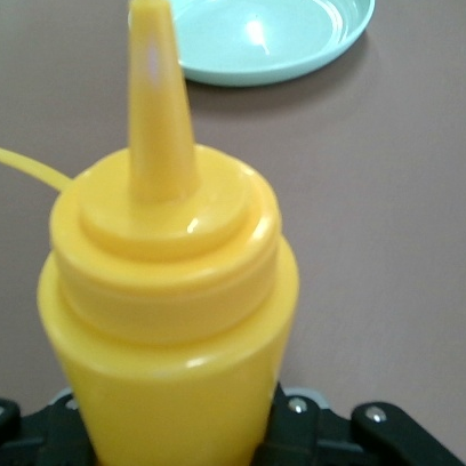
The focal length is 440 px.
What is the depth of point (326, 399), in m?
0.19
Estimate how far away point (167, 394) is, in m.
0.08
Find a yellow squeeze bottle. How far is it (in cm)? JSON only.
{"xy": [169, 282], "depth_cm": 7.3}
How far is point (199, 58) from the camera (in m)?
0.35
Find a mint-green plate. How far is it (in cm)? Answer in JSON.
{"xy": [265, 14], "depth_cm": 37.9}
